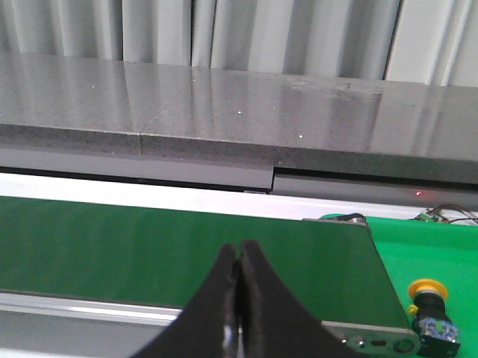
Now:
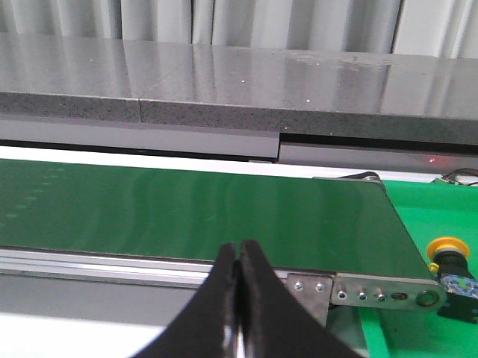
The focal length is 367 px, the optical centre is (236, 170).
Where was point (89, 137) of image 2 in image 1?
[91, 167]
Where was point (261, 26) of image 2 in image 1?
[258, 51]
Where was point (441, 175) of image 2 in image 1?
[426, 210]
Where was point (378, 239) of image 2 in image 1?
[361, 287]
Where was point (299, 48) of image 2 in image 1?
[295, 73]
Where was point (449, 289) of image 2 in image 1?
[426, 332]
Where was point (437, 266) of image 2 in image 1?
[416, 308]
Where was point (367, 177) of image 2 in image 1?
[354, 219]
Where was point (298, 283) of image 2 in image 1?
hidden
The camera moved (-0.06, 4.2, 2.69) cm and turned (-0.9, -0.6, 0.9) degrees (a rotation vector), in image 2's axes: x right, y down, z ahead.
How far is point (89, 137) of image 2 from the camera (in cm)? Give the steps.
Match in image 1: (91, 167)
Lens distortion: small
With the camera's turn undone = (91, 167) rotated by (0.9, 0.6, -0.9) degrees = (95, 163)
Parallax in y = 163 - 137 = 26 px
Pixels from centre = 163 - 170 = -7 px
Depth = (focal length * move down - pixels from centre * move ahead) / parallax = (367 * 4.2 - (-7) * 2.69) / 26 = (1541.4 - (-18.83)) / 26 = 1560.23 / 26 = 60.0 cm
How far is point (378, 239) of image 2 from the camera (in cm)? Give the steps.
Match in image 1: (361, 287)
Lens distortion: small
With the camera's turn undone = (361, 287) rotated by (0.9, 0.6, -0.9) degrees = (366, 279)
Parallax in y = 279 - 239 = 40 px
Pixels from centre = 279 - 170 = 109 px
Depth = (focal length * move down - pixels from centre * move ahead) / parallax = (367 * 4.2 - 109 * 2.69) / 40 = (1541.4 - 293.21) / 40 = 1248.19 / 40 = 31.2 cm
